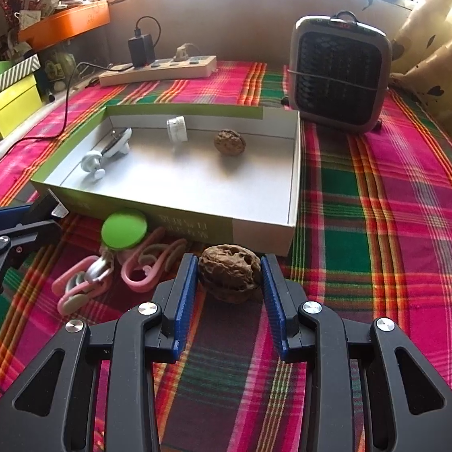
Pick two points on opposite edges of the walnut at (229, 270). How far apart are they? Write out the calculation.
True size ≈ 2.8 cm
Edges: (229, 244), (229, 302)
Apparent size = 302 - 244 = 58 px
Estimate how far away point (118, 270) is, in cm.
16.1
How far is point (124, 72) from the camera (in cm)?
43.0
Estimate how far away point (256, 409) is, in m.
0.10
